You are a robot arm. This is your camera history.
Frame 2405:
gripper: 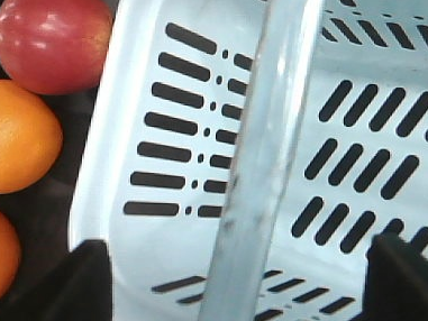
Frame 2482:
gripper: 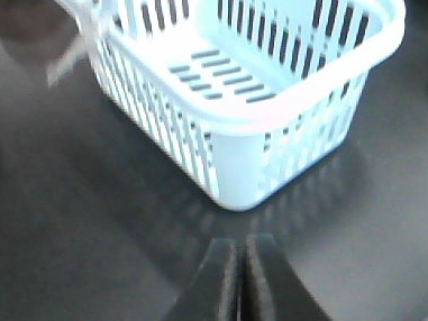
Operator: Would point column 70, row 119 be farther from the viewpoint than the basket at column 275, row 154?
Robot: yep
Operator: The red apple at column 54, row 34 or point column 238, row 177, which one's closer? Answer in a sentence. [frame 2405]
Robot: Point column 238, row 177 is closest.
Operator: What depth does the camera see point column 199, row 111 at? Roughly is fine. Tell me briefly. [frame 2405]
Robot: Maybe 32 cm.
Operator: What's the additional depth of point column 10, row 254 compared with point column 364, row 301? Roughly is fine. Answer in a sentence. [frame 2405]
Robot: Depth difference is 38 cm.
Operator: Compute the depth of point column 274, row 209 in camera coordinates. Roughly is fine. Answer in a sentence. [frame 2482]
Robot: The camera is 47 cm from point column 274, row 209.
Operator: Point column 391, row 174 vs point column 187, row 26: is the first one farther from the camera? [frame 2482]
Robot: nope
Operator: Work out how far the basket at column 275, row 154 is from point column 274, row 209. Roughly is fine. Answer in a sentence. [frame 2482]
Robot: I'd say 7 cm.
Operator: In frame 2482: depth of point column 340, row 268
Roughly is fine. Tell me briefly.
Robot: 44 cm, roughly.
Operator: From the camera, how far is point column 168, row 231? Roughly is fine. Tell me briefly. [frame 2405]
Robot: Maybe 31 cm.
